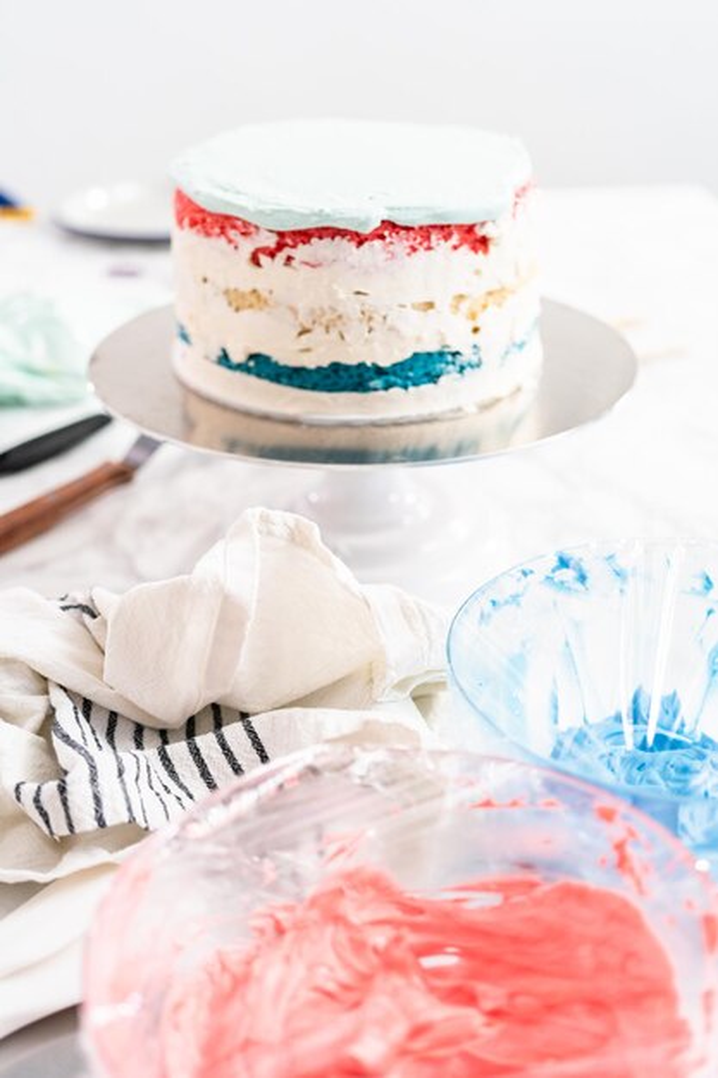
Question: The layered cake width (millimeters)?
Answer: around 187 mm

Question: Which is farther away in this picture, the layered cake or the white plate?
Answer: the white plate

Question: Please report the distance between the lens and the mint green frosting at (353, 174). In millimeters, please.
Answer: around 1193 mm

Question: How long is the mint green frosting at (353, 174) at its longest point (millimeters)?
Answer: around 189 mm

